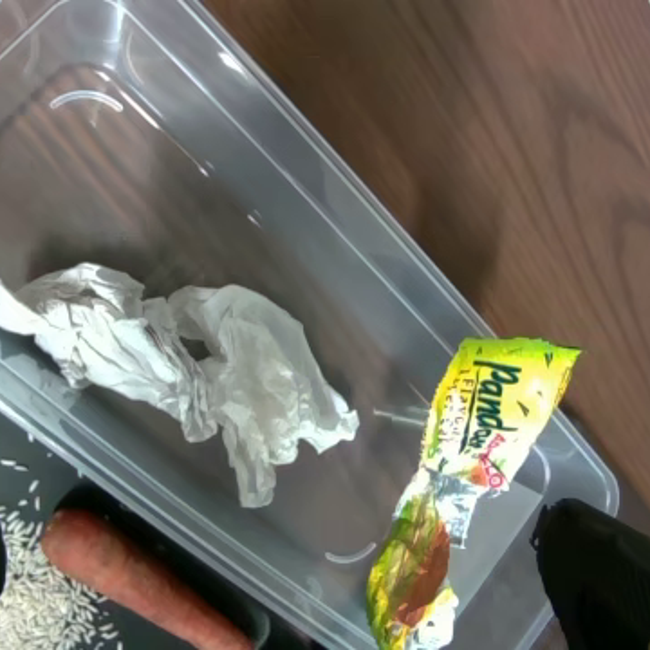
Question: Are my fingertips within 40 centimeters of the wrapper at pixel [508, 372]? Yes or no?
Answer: yes

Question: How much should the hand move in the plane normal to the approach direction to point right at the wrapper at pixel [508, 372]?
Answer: right: 9.5 centimeters / down: 4.5 centimeters

